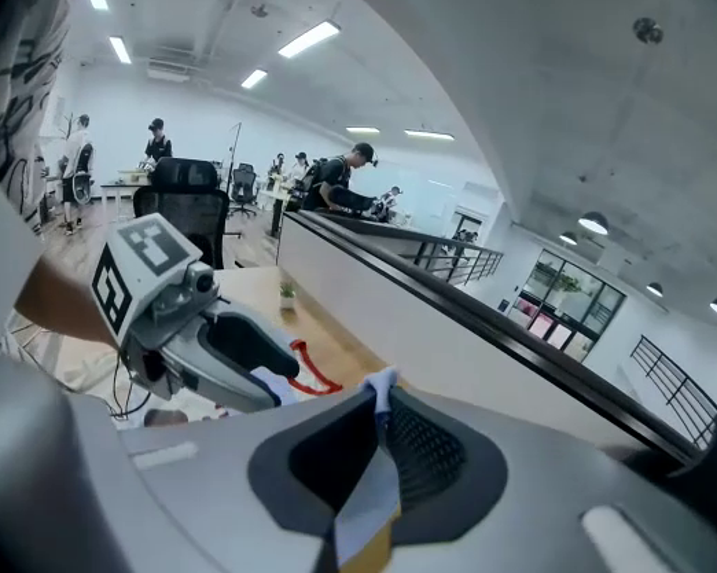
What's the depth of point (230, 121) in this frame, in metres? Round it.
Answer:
Around 3.75 m.
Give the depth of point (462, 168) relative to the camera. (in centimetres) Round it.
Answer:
Around 416 cm.
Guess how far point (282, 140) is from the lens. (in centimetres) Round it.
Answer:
Around 472 cm.
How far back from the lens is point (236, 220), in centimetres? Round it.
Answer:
Around 393 cm.
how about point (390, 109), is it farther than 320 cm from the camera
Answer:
Yep.
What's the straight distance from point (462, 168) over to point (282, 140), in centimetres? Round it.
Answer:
Around 459 cm.
